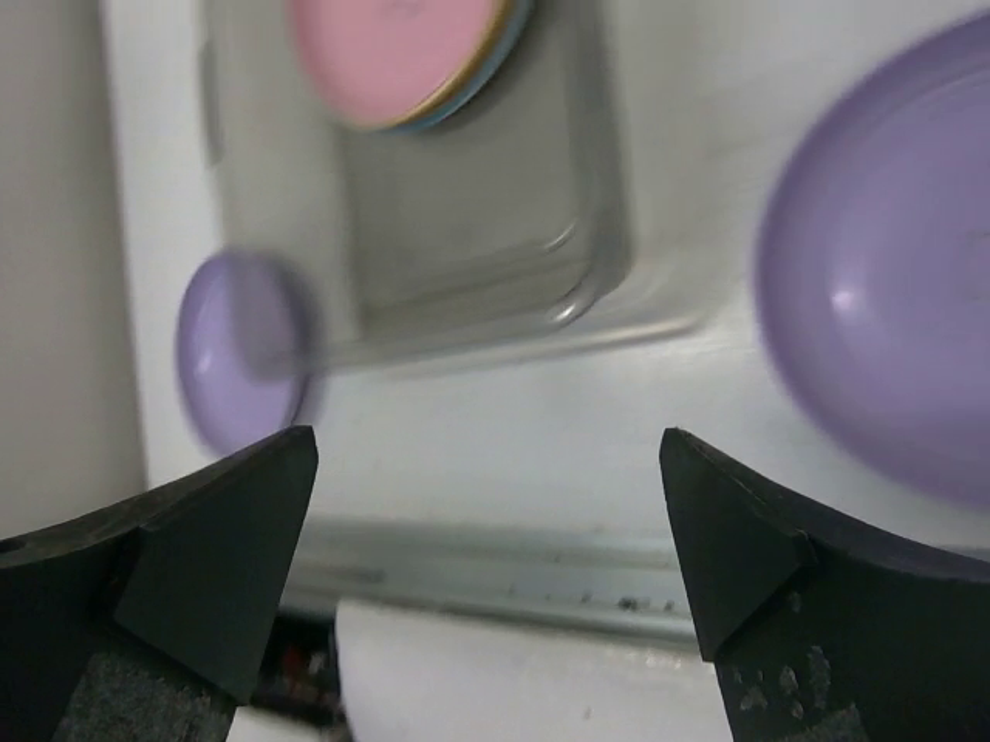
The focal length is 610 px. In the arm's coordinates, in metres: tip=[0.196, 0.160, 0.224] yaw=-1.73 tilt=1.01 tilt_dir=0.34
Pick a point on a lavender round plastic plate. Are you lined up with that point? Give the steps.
Lavender round plastic plate: at (874, 240)
Going straight down, the gripper lands at: (752, 392)
Gap right in the picture: about 0.056 m
Gap up in the picture: about 0.074 m
Picture right, in the arm's axes = (cos(yaw), sin(yaw)) = (cos(-1.73), sin(-1.73)) = (-0.159, -0.987)
Picture up, in the arm's axes = (-sin(yaw), cos(yaw)) = (0.987, -0.159)
Move = gap right * picture right + gap up * picture up = 0.056 * (-0.159, -0.987) + 0.074 * (0.987, -0.159) = (0.064, -0.067) m
Goal = tip + move = (0.196, 0.160) + (0.064, -0.067) = (0.260, 0.093) m
Distance to move = sqrt(0.064^2 + (-0.067)^2) = 0.093 m
Lined up (within 0.02 m)? 0.093 >= 0.02, so no
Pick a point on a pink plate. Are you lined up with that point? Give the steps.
Pink plate: at (382, 61)
Going straight down, the gripper lands at: (752, 392)
Gap right in the picture: about -0.234 m
Gap up in the picture: about 0.222 m
Picture right, in the arm's axes = (cos(yaw), sin(yaw)) = (cos(-1.73), sin(-1.73)) = (-0.159, -0.987)
Picture up, in the arm's axes = (-sin(yaw), cos(yaw)) = (0.987, -0.159)
Move = gap right * picture right + gap up * picture up = -0.234 * (-0.159, -0.987) + 0.222 * (0.987, -0.159) = (0.256, 0.196) m
Goal = tip + move = (0.196, 0.160) + (0.256, 0.196) = (0.452, 0.356) m
Distance to move = sqrt(0.256^2 + 0.196^2) = 0.322 m
Lined up (within 0.02 m)? 0.322 >= 0.02, so no
